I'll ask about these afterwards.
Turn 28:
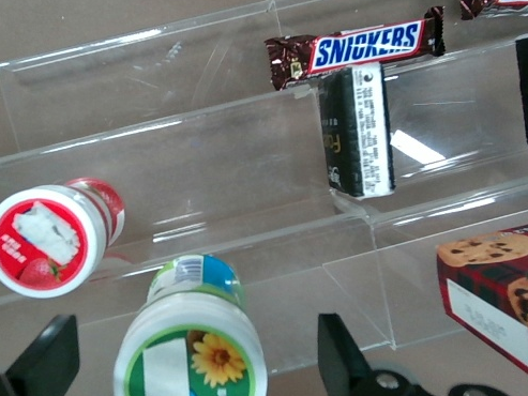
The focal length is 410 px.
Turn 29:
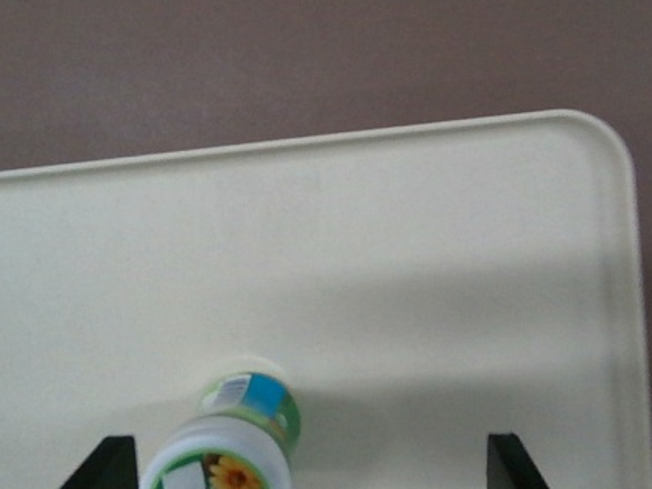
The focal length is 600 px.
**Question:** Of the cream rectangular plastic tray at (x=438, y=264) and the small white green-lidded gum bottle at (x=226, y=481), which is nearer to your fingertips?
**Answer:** small white green-lidded gum bottle

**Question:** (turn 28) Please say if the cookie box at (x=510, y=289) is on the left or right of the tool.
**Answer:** right

